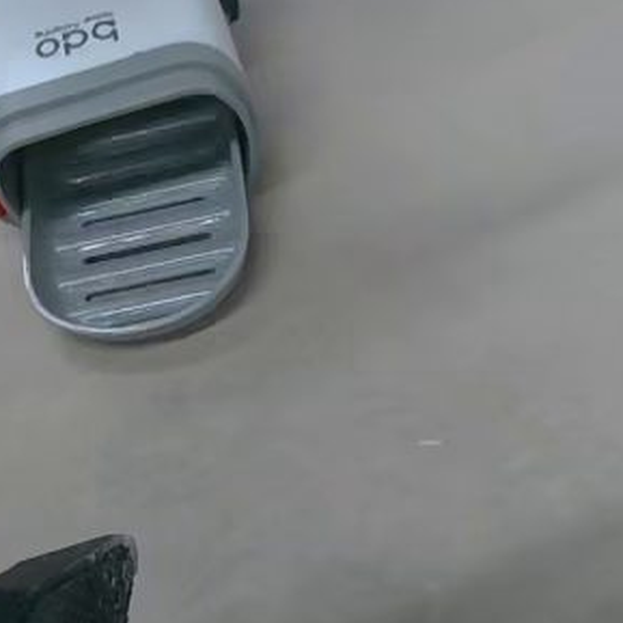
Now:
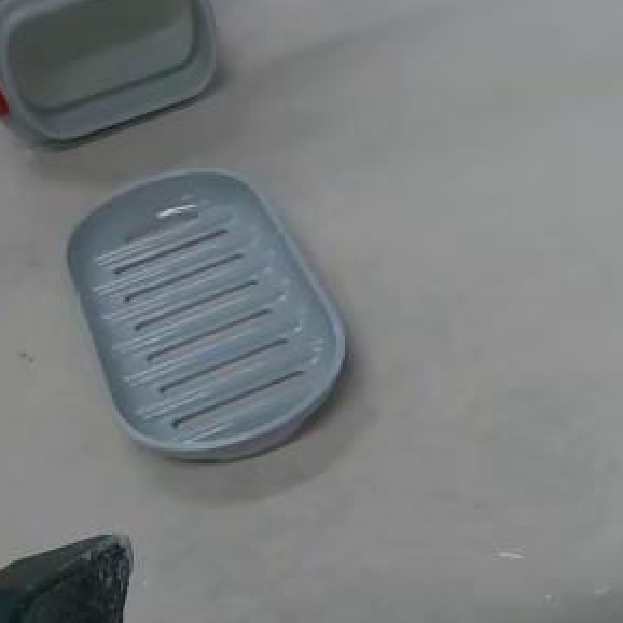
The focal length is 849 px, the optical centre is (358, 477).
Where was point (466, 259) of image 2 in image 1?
[389, 172]
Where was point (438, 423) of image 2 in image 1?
[373, 321]
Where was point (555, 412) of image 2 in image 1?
[481, 303]
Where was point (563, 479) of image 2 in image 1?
[493, 361]
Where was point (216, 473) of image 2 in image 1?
[166, 384]
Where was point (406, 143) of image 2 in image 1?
[323, 69]
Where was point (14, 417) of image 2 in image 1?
out of view
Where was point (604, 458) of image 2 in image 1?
[529, 339]
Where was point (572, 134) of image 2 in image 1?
[481, 51]
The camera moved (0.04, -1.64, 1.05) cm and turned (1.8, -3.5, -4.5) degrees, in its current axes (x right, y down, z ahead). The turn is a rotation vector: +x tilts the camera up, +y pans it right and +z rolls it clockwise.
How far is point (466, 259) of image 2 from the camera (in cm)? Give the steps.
Same point in image 1: (389, 172)
Lens distortion: small
Without the rotation = (389, 172) rotated by (-1.8, 3.5, 4.5) degrees = (463, 206)
Shift in y = 206 - 259 = -53 px
Pixels from centre = 206 - 477 = -271 px
Depth = (focal length * move down - pixels from centre * move ahead) / shift = (849 * (-1.64) - (-271) * 1.05) / (-53) = (-1392.36 - (-284.55)) / (-53) = -1107.81 / (-53) = 20.9 cm
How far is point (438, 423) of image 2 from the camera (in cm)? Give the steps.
Same point in image 1: (373, 321)
Lens distortion: small
Without the rotation = (373, 321) rotated by (-1.8, 3.5, 4.5) degrees = (436, 352)
Shift in y = 352 - 423 = -71 px
Pixels from centre = 352 - 477 = -125 px
Depth = (focal length * move down - pixels from centre * move ahead) / shift = (849 * (-1.64) - (-125) * 1.05) / (-71) = (-1392.36 - (-131.25)) / (-71) = -1261.11 / (-71) = 17.8 cm
